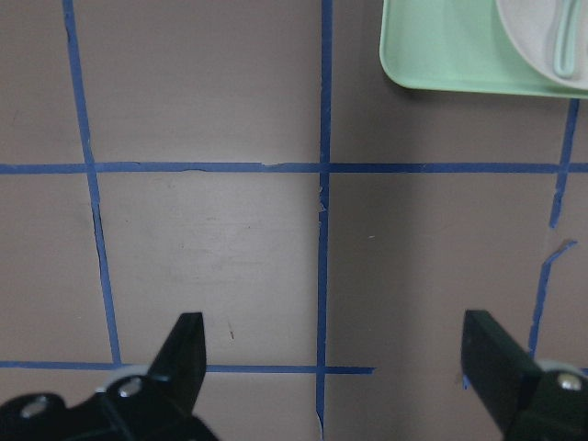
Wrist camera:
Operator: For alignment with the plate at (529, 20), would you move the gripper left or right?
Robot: Right!
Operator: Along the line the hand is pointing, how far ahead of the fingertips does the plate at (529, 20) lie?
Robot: 27.5 centimeters forward.
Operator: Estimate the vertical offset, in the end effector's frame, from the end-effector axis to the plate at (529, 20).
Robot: 16.8 centimeters up.
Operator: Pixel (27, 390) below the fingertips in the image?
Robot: Yes.
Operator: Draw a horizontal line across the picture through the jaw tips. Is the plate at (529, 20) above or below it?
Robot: Above.
